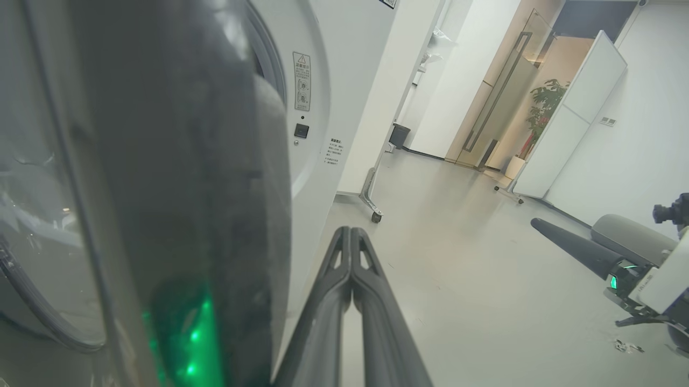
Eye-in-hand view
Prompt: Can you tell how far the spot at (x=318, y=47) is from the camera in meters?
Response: 0.332 m

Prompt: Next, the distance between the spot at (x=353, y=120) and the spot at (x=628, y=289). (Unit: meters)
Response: 0.346 m

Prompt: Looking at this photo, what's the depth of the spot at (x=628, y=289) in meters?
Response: 0.226 m

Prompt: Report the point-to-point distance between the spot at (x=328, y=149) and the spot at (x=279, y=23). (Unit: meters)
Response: 0.173 m

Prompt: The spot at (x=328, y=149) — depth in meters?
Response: 0.400 m

